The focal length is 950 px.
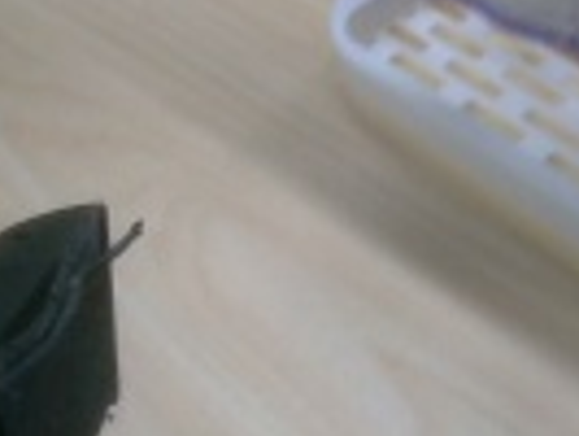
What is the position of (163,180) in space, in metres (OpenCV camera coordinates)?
(-0.039, -0.012, 0.299)

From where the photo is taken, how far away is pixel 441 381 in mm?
239

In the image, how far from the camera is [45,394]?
0.077 metres

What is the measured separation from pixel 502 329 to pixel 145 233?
0.361 ft

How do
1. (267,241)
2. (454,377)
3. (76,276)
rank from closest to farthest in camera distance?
1. (76,276)
2. (454,377)
3. (267,241)

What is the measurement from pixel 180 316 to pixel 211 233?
0.096 ft

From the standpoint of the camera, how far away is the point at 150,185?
29.9cm

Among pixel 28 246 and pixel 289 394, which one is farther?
pixel 289 394

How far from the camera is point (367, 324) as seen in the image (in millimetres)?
253

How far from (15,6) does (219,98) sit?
0.105 metres

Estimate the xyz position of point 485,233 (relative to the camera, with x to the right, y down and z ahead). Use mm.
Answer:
(55, 4, 264)

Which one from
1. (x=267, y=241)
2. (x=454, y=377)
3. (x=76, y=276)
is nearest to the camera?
(x=76, y=276)

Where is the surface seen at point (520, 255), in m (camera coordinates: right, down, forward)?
(0.063, 0.010, 0.258)

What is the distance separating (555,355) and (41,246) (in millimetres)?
177

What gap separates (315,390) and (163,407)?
4.0cm

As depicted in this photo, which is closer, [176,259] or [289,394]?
[289,394]

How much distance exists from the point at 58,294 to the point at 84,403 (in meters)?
0.011

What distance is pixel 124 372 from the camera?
0.848 ft

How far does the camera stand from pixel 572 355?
23.7 cm

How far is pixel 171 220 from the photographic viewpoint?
28.9 centimetres

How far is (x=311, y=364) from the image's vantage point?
24.9 centimetres

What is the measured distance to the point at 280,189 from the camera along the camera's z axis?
28.8cm

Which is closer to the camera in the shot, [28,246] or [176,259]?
[28,246]
